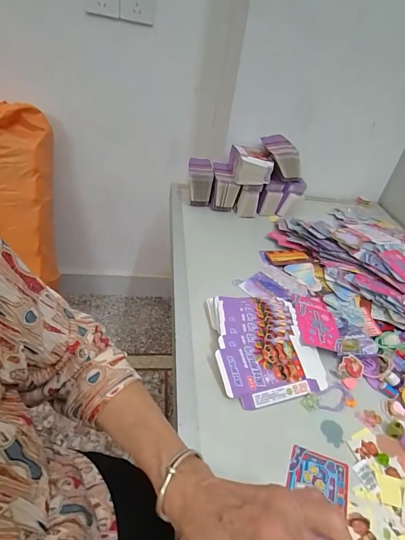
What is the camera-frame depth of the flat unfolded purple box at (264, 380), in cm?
45.3
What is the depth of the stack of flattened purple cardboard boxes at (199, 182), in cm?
82.1
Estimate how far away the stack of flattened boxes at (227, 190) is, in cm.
83.3
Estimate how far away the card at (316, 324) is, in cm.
53.5
